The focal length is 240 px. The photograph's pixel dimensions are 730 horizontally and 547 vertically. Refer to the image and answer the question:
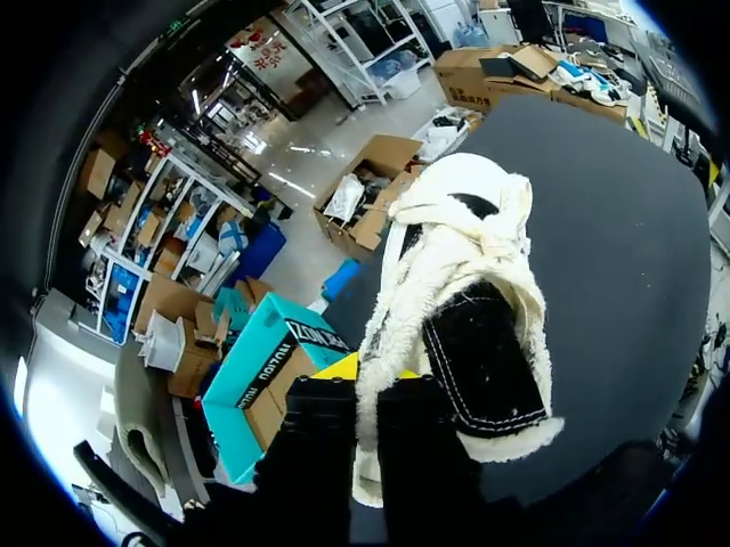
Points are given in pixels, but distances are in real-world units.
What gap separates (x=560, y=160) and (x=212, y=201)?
2505 mm

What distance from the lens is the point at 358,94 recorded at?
2.650 m

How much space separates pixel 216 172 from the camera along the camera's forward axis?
2.001m

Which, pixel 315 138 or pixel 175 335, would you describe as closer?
pixel 175 335

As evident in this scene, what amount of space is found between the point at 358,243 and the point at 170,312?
1667 millimetres

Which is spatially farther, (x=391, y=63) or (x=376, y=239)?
(x=391, y=63)

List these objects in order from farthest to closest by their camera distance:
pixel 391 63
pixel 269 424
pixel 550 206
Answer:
1. pixel 391 63
2. pixel 269 424
3. pixel 550 206

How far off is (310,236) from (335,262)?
1.516ft

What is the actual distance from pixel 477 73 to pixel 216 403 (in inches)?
76.76

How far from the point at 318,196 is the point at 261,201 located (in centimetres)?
69.3

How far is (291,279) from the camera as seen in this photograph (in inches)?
74.96

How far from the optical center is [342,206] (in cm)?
130.6

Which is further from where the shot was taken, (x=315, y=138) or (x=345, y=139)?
(x=315, y=138)

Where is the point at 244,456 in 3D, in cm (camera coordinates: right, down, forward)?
(-26.2, 40.5, 34.3)

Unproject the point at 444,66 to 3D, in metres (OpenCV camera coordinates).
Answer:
(0.528, -1.379, 1.164)

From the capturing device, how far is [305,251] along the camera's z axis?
196.9 cm

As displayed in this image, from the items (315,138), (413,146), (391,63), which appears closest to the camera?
(413,146)

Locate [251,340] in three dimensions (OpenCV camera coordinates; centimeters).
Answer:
(-22.5, 14.2, 41.6)

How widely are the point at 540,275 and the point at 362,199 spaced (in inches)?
44.96

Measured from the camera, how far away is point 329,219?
1.372m

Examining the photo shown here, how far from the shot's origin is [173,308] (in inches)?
58.29

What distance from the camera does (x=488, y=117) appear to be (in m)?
0.497

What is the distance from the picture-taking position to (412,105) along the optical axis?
2198 mm
